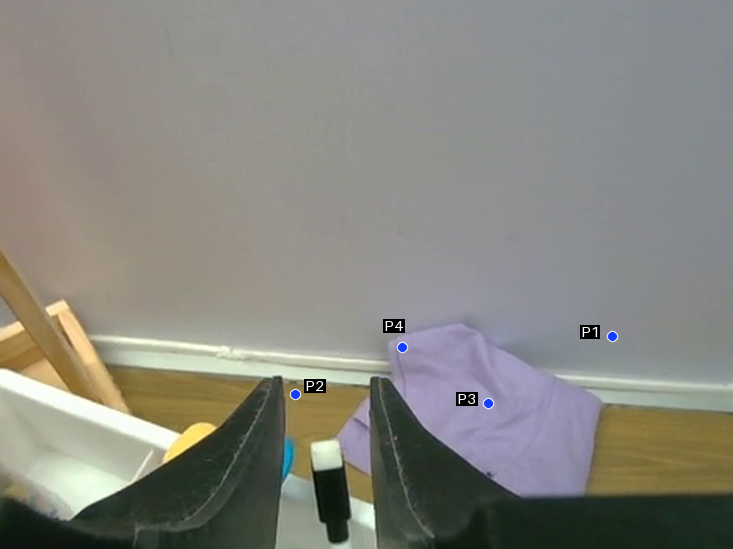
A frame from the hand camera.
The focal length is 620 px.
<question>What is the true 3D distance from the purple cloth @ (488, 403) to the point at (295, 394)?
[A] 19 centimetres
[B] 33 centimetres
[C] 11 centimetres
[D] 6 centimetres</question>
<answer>A</answer>
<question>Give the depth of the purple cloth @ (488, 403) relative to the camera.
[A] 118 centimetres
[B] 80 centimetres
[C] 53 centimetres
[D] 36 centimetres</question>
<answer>C</answer>
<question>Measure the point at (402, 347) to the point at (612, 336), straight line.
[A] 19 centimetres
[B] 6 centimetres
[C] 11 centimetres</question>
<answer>A</answer>
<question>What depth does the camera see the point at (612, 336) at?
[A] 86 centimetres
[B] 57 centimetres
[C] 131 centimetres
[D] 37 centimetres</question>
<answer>B</answer>
